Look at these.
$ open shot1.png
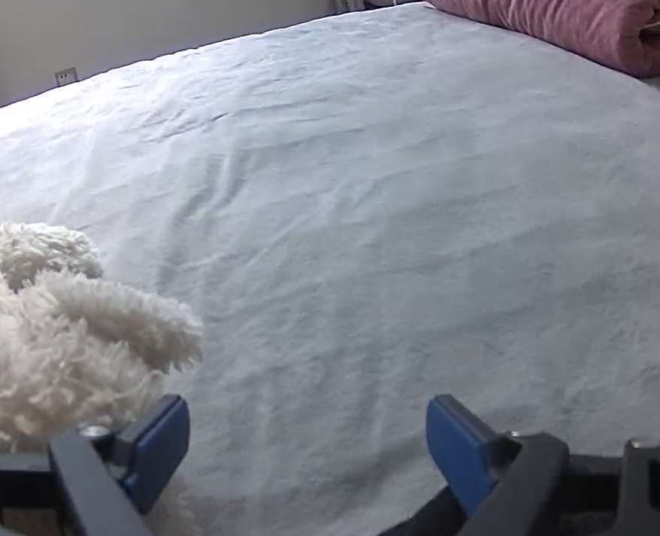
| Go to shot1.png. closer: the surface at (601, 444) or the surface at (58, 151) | the surface at (601, 444) |
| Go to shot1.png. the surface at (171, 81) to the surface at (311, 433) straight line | 71 cm |
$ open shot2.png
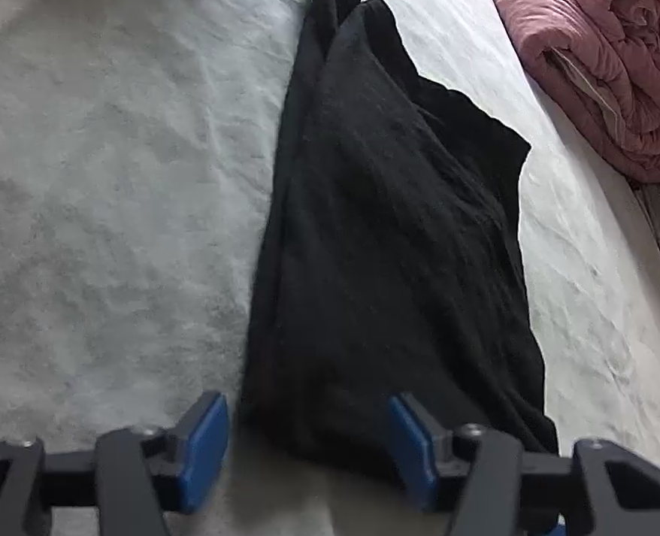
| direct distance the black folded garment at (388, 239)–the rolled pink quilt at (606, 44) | 80 cm |
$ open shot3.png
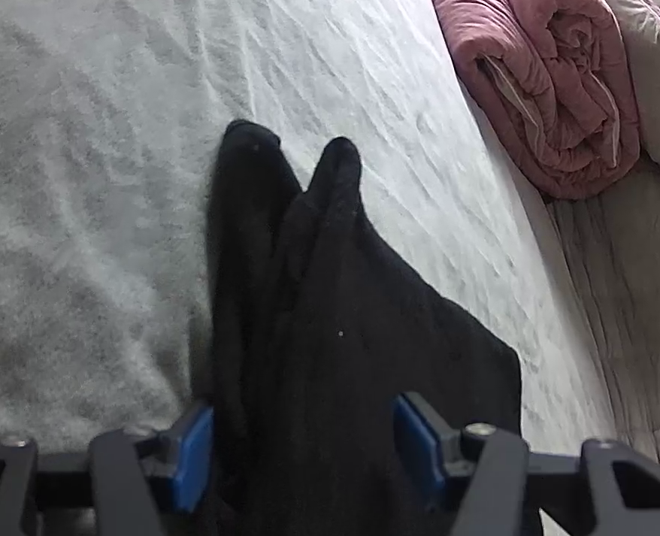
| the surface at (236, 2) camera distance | 26 cm |
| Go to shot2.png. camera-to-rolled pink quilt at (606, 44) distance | 81 cm |
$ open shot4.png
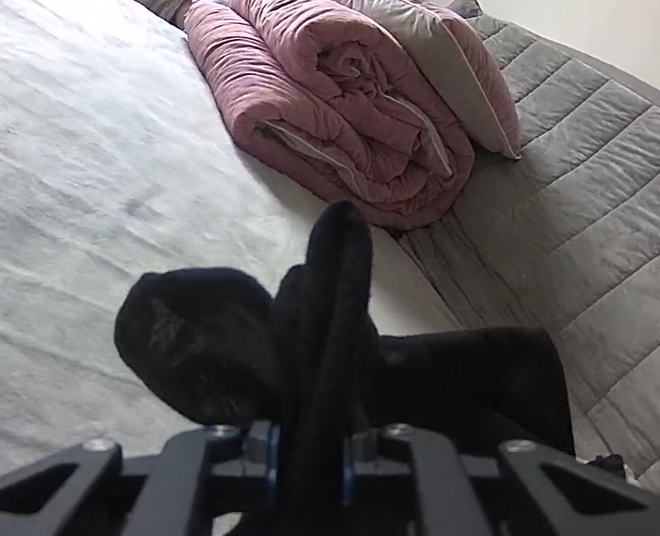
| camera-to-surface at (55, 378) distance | 28 cm |
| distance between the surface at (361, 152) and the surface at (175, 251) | 61 cm |
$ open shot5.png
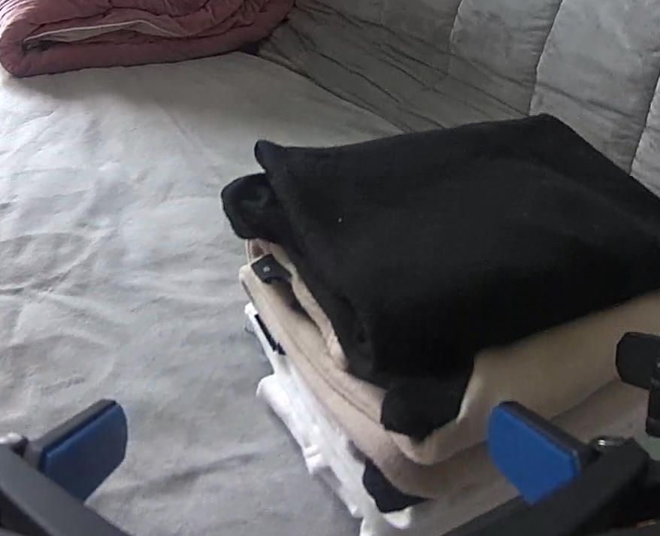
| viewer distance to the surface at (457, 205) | 24 cm |
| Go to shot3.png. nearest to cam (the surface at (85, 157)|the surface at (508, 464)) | the surface at (508, 464) |
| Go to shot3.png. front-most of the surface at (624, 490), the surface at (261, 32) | the surface at (624, 490) |
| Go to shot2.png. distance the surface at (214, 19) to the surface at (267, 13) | 5 cm |
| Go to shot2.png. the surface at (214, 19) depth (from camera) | 26 cm |
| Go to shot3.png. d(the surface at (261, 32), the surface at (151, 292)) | 18 cm |
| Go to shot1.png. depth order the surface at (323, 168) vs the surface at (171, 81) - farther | the surface at (171, 81) |
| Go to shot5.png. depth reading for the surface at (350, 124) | 67 cm |
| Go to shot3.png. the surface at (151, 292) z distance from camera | 15 cm |
